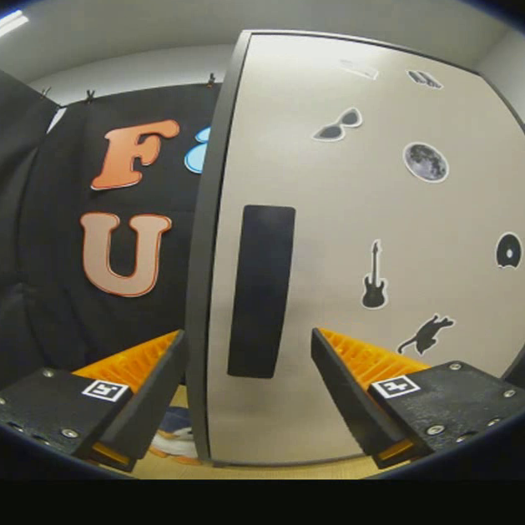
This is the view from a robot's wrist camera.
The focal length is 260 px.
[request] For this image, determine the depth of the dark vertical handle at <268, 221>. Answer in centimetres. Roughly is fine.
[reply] 20 centimetres
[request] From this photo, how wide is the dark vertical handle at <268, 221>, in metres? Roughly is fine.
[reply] 0.04 metres
